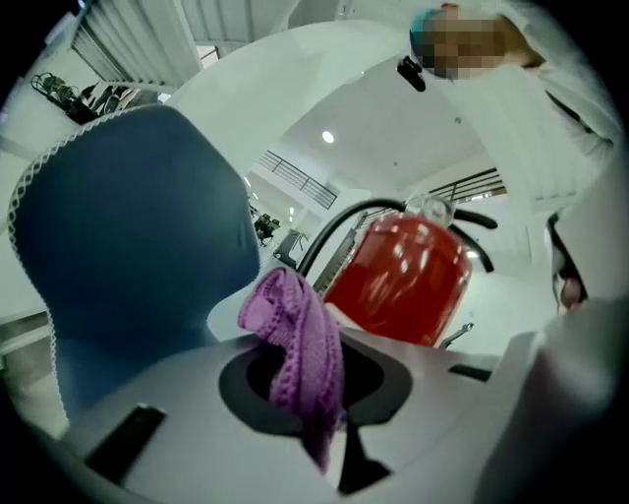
How far off is the cloth at x=301, y=339 from whoever took this picture? Use a full sentence. Answer: The camera sees the cloth at x=301, y=339 at a depth of 0.2 ft.
Say the depth of pixel x=367, y=157. Tell me briefly. Answer: Pixel x=367, y=157 is at a depth of 15.4 ft.
What distance is there between pixel x=200, y=332 and the cloth at x=301, y=339? Tell me briefly. Answer: Straight-line distance, pixel x=200, y=332 to the cloth at x=301, y=339: 1.3 ft.
How much is the distance from pixel x=367, y=157 to pixel x=321, y=185? Tell me briefly. Answer: From pixel x=367, y=157 to pixel x=321, y=185 it is 6.6 ft.
How far from the camera would you say pixel x=200, y=332 is? Tell me briefly. Answer: Measured from the camera, pixel x=200, y=332 is 1.0 ft away.
distance from camera to pixel x=291, y=148? Tell me briefly. Answer: Measured from the camera, pixel x=291, y=148 is 17.0 ft away.
Depth of pixel x=342, y=133 from the viewer? Tell me briefly. Answer: Pixel x=342, y=133 lies at roughly 14.0 ft from the camera.
Tell me the distance between the camera and pixel x=270, y=178. Tell me briefly. Answer: The distance from the camera to pixel x=270, y=178 is 16.9 ft.
